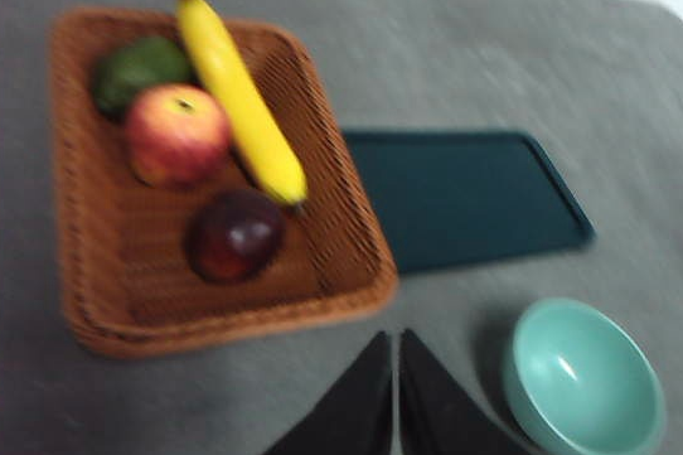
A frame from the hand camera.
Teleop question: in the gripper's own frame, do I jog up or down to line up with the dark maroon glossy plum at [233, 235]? Down
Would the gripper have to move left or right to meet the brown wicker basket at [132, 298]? Left
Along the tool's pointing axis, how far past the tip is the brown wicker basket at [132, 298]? 8.6 inches
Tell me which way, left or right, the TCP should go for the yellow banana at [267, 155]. Left
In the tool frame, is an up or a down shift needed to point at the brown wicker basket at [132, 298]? Down
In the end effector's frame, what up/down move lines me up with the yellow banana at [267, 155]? Down 1.6 inches
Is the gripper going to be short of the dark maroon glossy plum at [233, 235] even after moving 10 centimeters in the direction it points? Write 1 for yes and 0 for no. 1
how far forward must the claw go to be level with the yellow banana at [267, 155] 12.3 inches
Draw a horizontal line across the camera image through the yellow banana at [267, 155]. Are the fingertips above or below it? Below
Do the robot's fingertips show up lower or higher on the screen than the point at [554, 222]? Lower
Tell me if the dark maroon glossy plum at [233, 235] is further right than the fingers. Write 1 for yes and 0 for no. 0
